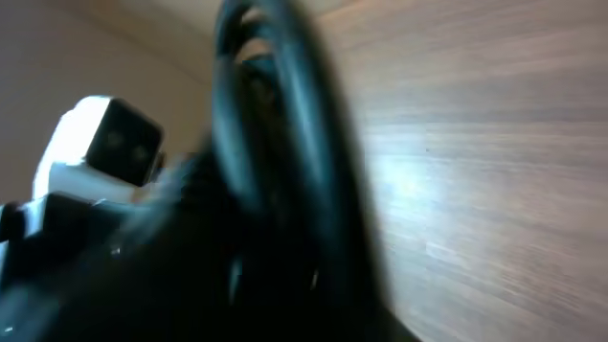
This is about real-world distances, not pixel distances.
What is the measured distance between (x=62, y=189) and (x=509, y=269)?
341 millimetres

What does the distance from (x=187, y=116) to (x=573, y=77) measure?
0.832 meters

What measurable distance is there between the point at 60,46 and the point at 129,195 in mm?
755

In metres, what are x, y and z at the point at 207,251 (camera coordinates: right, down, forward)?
(-0.026, 0.022, 0.084)

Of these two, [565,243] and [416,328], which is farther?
[416,328]

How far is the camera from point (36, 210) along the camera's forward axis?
0.123 metres

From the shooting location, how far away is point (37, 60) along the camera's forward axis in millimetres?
676

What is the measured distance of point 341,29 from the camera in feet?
1.843

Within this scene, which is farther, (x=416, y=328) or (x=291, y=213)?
(x=416, y=328)

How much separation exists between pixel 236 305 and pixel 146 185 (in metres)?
0.135

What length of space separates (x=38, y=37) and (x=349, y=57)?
68.6cm

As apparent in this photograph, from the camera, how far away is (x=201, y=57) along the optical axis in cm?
87.6

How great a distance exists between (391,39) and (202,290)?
18.71 inches

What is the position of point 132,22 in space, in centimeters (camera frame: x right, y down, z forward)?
(-43.1, -37.3, 76.8)

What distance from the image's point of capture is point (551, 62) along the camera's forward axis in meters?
0.299

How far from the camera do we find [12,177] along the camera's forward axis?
67.0 cm

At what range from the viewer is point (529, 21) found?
323 mm

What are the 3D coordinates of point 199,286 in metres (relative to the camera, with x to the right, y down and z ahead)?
(-0.026, 0.028, 0.075)

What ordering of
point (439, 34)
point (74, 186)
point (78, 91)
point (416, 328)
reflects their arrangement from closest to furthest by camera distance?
point (74, 186) → point (416, 328) → point (439, 34) → point (78, 91)

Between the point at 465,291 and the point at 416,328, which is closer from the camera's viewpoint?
the point at 465,291

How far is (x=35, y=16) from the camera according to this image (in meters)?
0.666

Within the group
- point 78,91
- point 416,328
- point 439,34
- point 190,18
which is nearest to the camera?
point 416,328

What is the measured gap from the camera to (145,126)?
0.596 ft
